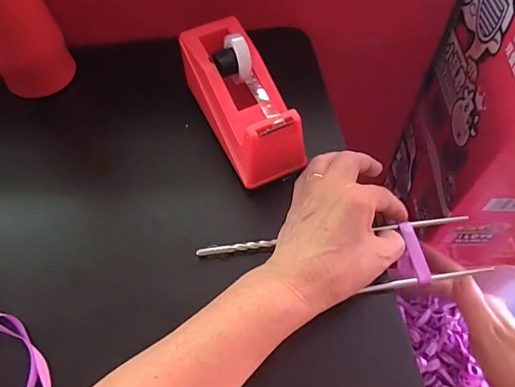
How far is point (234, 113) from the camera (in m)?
0.345
